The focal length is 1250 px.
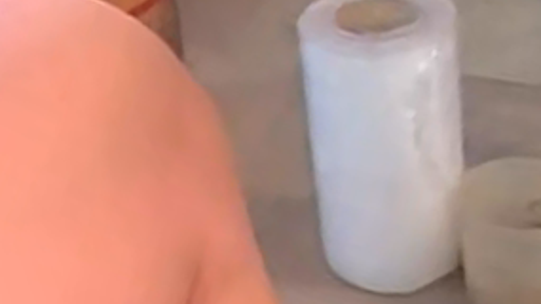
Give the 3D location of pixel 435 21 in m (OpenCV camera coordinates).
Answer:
(0.136, -0.107, 1.020)

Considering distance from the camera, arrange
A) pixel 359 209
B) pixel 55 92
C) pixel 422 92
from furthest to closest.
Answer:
pixel 359 209 → pixel 422 92 → pixel 55 92

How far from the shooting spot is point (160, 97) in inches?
18.18

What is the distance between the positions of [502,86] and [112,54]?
103.1cm

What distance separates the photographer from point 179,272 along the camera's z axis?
1.495 ft

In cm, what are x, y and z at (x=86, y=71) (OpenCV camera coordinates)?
(-6.6, -2.9, 45.2)

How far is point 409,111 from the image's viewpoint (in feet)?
3.333

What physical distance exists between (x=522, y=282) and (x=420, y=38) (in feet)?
0.749

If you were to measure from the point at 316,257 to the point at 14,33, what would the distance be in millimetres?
773

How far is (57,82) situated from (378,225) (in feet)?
2.351

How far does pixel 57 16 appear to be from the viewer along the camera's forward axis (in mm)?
468

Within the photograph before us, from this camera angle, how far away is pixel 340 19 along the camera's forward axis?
105.2 centimetres

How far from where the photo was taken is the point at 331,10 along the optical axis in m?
1.062

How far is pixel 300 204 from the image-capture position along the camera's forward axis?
1.263 m

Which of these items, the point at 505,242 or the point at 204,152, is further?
the point at 505,242

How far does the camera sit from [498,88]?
56.50 inches

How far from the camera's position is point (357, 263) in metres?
1.187

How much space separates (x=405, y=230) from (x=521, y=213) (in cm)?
10.5

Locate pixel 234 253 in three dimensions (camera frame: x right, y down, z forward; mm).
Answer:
(-14, 39, 480)

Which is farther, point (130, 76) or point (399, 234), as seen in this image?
point (399, 234)

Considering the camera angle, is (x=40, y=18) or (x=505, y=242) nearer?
(x=40, y=18)

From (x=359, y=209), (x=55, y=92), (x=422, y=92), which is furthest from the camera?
(x=359, y=209)
